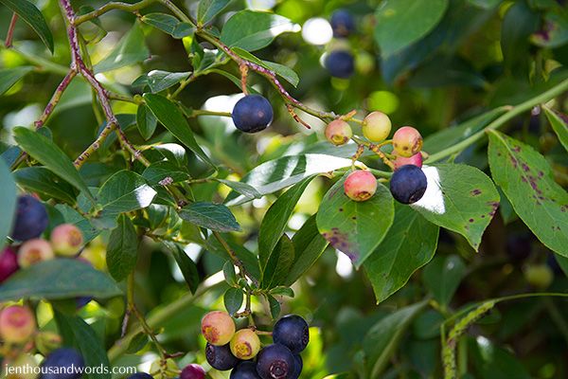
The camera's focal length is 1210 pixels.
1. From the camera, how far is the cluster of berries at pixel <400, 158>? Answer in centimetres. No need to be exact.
42
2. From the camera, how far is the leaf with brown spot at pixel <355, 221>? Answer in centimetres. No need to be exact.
39
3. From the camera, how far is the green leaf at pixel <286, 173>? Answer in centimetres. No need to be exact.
44
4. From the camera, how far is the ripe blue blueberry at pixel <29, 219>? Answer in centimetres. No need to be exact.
34
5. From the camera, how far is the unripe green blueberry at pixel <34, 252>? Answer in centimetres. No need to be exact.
33
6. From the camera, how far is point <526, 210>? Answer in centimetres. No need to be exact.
45
